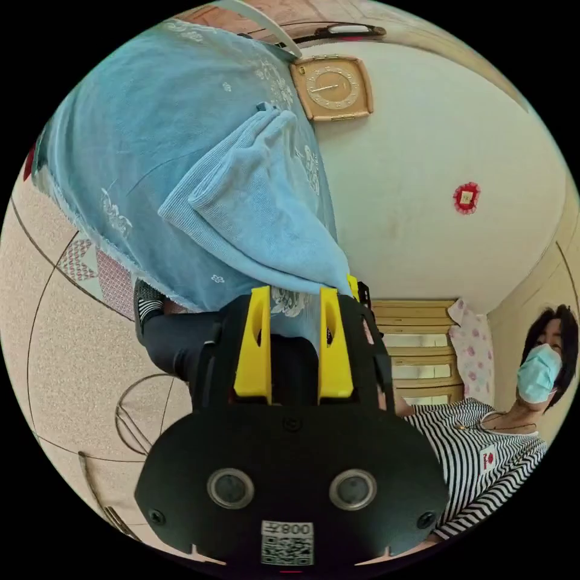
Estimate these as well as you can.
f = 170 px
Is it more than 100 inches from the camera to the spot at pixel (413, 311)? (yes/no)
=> no
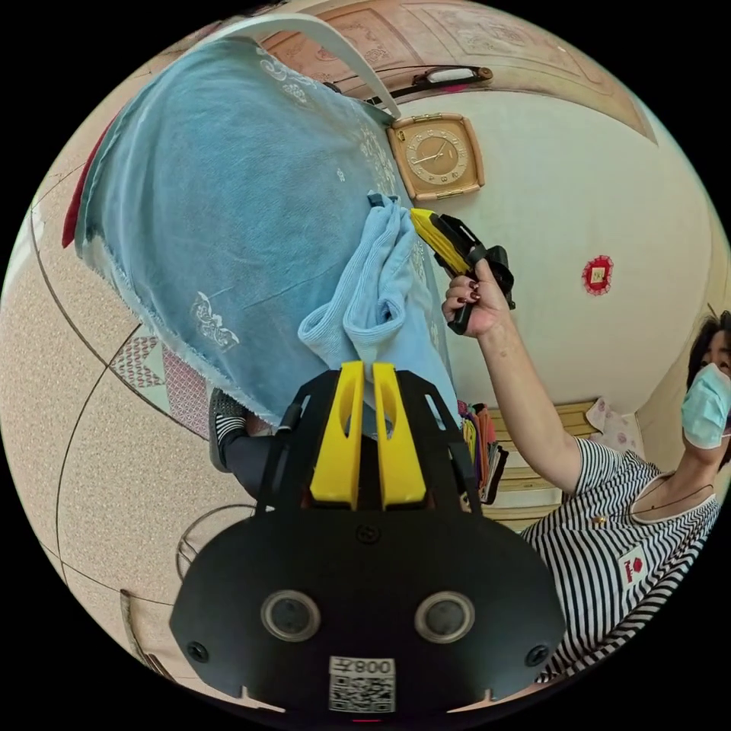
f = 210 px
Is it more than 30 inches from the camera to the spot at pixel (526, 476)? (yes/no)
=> yes
